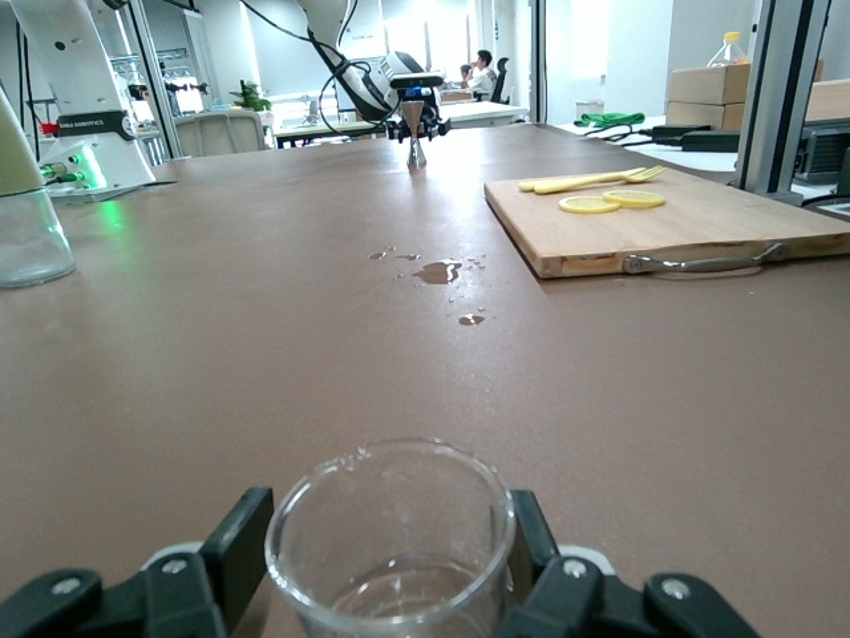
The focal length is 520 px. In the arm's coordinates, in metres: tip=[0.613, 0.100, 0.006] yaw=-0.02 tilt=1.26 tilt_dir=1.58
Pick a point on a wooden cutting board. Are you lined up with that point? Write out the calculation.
Wooden cutting board: pixel (709, 219)
Spot straight below the gripper: (394, 508)
Error right in the picture ≈ 0.249 m
Error up in the picture ≈ 0.290 m
Picture right, in the arm's axes = (cos(yaw), sin(yaw)) = (cos(-0.02), sin(-0.02)) = (1.000, -0.020)
Picture up, in the arm's axes = (-sin(yaw), cos(yaw)) = (0.020, 1.000)
Move = error right × picture right + error up × picture up = 0.249 × (1.000, -0.020) + 0.290 × (0.020, 1.000) = (0.255, 0.285) m
Goal = tip + move = (0.613, 0.100) + (0.255, 0.285) = (0.868, 0.385) m
Length of the move = √(0.255² + 0.285²) = 0.382 m
Lined up (within 0.02 m)? 0.382 ≥ 0.02, so no
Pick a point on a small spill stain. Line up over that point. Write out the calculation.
Small spill stain: pixel (441, 271)
Spot straight below the gripper: (394, 508)
Error right in the picture ≈ 0.025 m
Error up in the picture ≈ 0.267 m
Picture right, in the arm's axes = (cos(yaw), sin(yaw)) = (cos(-0.02), sin(-0.02)) = (1.000, -0.020)
Picture up, in the arm's axes = (-sin(yaw), cos(yaw)) = (0.020, 1.000)
Move = error right × picture right + error up × picture up = 0.025 × (1.000, -0.020) + 0.267 × (0.020, 1.000) = (0.030, 0.267) m
Goal = tip + move = (0.613, 0.100) + (0.030, 0.267) = (0.643, 0.367) m
Length of the move = √(0.030² + 0.267²) = 0.269 m
Lined up before the move (within 0.02 m)? 0.269 ≥ 0.02, so no
